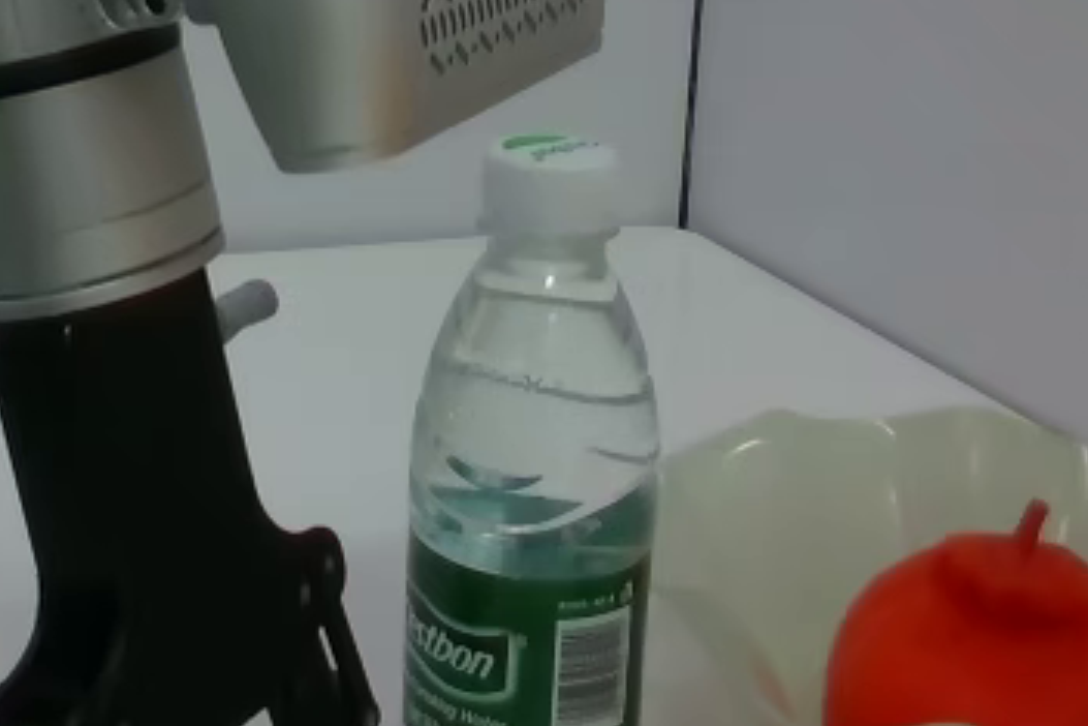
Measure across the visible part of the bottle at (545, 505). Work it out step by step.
Real span: about 5.8 cm
Opposite edges: (409, 500), (653, 509)
Span in pixels = sqrt((653 - 409)^2 + (509 - 500)^2) = 244 px
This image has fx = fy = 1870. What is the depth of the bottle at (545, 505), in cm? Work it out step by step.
Depth = focal length * real span / span in pixels = 1870 * 5.8 / 244 = 44.5 cm
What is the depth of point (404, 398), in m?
0.767
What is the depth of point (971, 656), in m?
0.470
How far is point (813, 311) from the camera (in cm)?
87.9
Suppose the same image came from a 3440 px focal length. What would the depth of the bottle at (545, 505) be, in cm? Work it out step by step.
Depth = focal length * real span / span in pixels = 3440 * 5.8 / 244 = 81.8 cm
